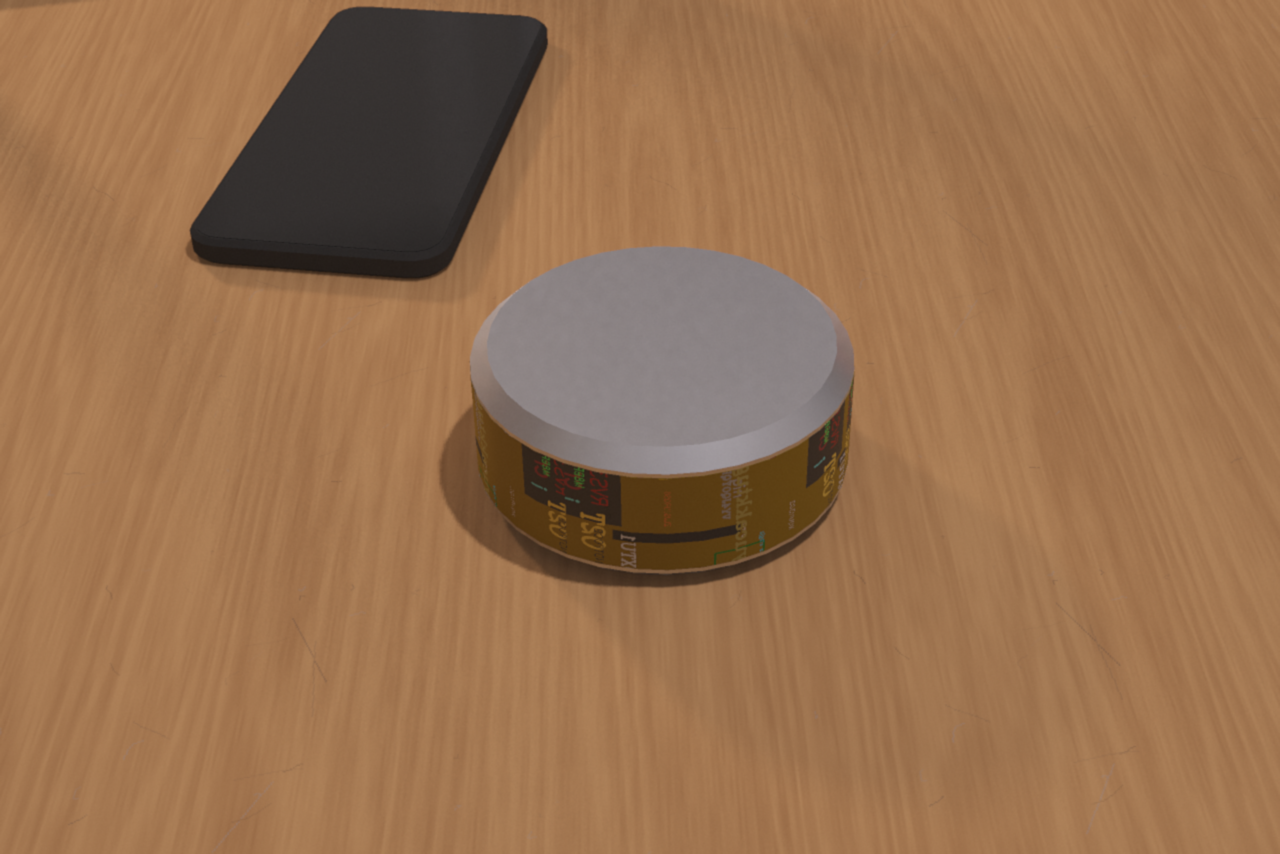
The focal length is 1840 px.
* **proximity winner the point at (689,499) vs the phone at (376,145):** The point at (689,499).
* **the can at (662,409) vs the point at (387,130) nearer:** The can at (662,409).
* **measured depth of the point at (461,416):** 44.1 centimetres.
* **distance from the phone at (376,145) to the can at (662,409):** 18.5 centimetres.
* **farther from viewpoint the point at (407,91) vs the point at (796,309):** The point at (407,91).
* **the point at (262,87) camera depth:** 57.9 centimetres.
